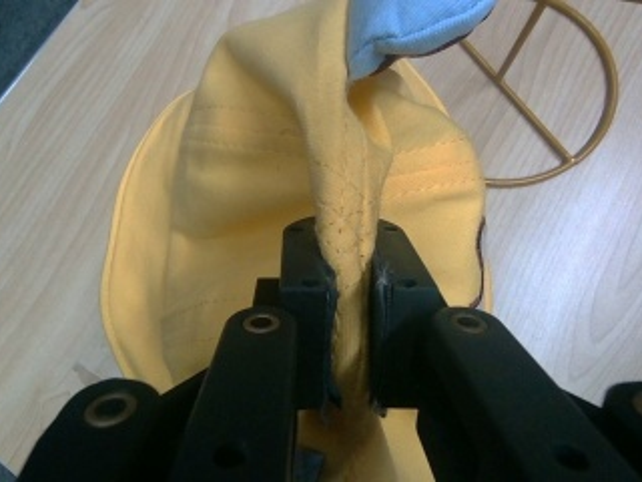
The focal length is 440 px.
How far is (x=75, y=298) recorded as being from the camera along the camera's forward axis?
1.023 feet

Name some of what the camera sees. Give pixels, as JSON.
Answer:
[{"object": "yellow cloth", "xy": [275, 181]}]

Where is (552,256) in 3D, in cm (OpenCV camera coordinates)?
(15.4, 1.0, 29.8)

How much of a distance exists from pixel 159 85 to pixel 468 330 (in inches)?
13.46

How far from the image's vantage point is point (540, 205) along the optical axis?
0.30 meters

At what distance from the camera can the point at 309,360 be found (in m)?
0.08

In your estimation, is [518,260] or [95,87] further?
[95,87]

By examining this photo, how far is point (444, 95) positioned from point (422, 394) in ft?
0.95

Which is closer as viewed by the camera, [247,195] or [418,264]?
[418,264]

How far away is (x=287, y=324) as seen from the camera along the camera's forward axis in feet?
0.24

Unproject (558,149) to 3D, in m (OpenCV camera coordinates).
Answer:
(0.164, -0.063, 0.309)

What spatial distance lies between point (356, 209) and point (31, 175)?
346mm

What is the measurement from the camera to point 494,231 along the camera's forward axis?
30.4cm

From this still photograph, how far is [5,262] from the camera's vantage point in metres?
0.32

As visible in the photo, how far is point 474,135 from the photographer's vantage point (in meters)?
0.32

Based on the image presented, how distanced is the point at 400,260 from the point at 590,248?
263 mm

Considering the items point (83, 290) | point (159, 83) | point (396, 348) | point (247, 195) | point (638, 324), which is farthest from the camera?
point (159, 83)

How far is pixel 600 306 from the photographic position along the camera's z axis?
289 millimetres
